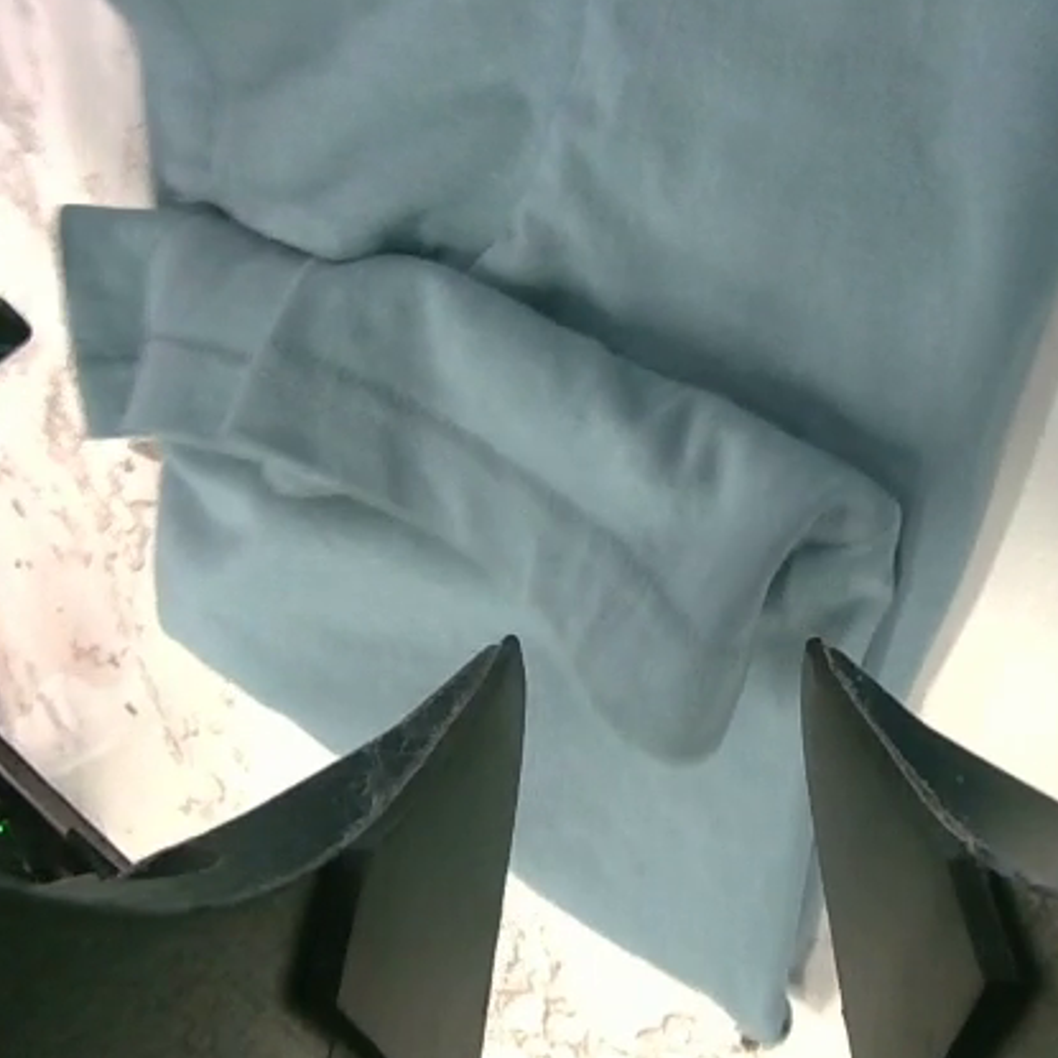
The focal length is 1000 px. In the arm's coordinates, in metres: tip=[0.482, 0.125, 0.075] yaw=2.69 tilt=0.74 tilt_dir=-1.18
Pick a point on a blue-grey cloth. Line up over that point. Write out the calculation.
Blue-grey cloth: at (579, 294)
Where the gripper would land: (754, 600)
Error right in the picture ≈ -0.055 m
Error up in the picture ≈ 0.043 m
Picture right, in the arm's axes = (cos(yaw), sin(yaw)) = (cos(2.69), sin(2.69)) = (-0.900, 0.436)
Picture up, in the arm's axes = (-sin(yaw), cos(yaw)) = (-0.436, -0.900)
Move = error right * picture right + error up * picture up = -0.055 * (-0.900, 0.436) + 0.043 * (-0.436, -0.900) = (0.031, -0.063) m
Goal = tip + move = (0.482, 0.125) + (0.031, -0.063) = (0.513, 0.062) m
Length of the move = sqrt(0.031^2 + (-0.063)^2) = 0.070 m
Lined up before moving (within 0.02 m)? 0.070 >= 0.02, so no
